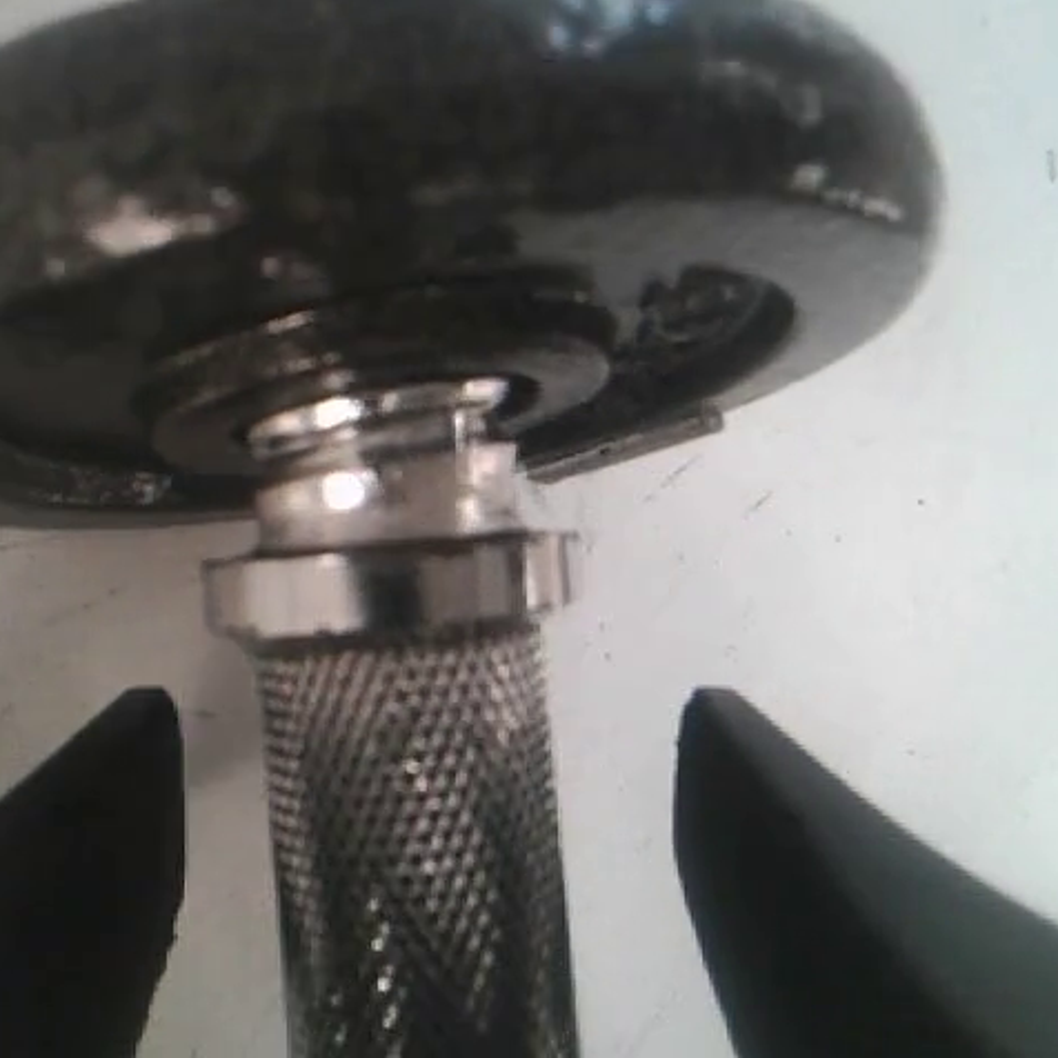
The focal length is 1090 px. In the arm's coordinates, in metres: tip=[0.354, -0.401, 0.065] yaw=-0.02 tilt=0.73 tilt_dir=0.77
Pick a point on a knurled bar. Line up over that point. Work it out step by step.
Knurled bar: at (410, 834)
Spot straight below the gripper: (325, 745)
Error right in the picture ~ -0.022 m (as if seen from straight overhead; perspective puts the point's pixel right of the landing spot)
Error up in the picture ~ 0.000 m
Picture right, in the arm's axes = (cos(yaw), sin(yaw)) = (cos(-0.02), sin(-0.02)) = (1.000, -0.020)
Picture up, in the arm's axes = (-sin(yaw), cos(yaw)) = (0.020, 1.000)
Move = error right * picture right + error up * picture up = -0.022 * (1.000, -0.020) + 0.000 * (0.020, 1.000) = (-0.022, 0.000) m
New position = tip + move = (0.354, -0.401) + (-0.022, 0.000) = (0.332, -0.401) m
Length of the move = sqrt((-0.022)**2 + 0.000**2) = 0.022 m
Lined up before the move (within 0.02 m)? 0.022 >= 0.02, so no
